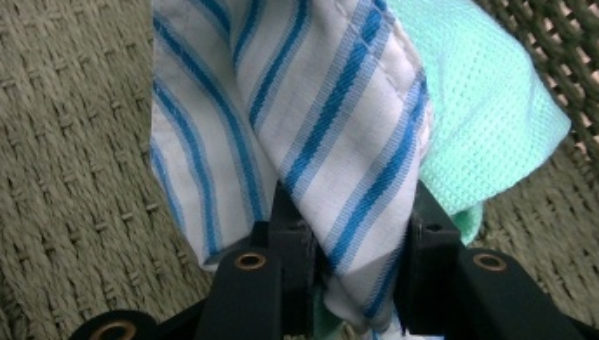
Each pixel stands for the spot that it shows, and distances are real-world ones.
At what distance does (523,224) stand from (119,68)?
198mm

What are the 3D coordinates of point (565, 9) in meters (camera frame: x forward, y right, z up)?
(0.153, 0.110, 0.067)

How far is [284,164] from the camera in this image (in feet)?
0.27

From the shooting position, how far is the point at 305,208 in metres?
0.08

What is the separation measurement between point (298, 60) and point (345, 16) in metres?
0.01

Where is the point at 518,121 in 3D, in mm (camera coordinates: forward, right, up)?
(101, 60, 13)

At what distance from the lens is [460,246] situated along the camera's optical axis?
7.3 cm

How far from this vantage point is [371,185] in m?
0.08

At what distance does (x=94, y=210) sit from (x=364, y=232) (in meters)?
0.13

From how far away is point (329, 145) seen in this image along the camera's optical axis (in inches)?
3.08

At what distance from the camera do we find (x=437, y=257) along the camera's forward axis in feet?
0.24

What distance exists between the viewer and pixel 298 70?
78 millimetres

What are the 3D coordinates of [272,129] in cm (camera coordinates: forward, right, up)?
(8.3, -0.6, 0.9)

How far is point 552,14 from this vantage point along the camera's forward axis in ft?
0.52

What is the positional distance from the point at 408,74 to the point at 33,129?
0.543 feet

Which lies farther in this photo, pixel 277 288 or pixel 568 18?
pixel 568 18

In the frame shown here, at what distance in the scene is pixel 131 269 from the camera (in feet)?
0.51

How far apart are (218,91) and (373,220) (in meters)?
0.05

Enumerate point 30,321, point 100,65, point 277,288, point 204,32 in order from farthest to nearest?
point 100,65 → point 30,321 → point 204,32 → point 277,288

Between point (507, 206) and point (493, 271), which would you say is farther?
point (507, 206)

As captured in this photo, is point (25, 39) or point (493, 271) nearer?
point (493, 271)

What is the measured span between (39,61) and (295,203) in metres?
0.16

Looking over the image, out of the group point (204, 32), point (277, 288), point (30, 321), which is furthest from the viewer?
point (30, 321)
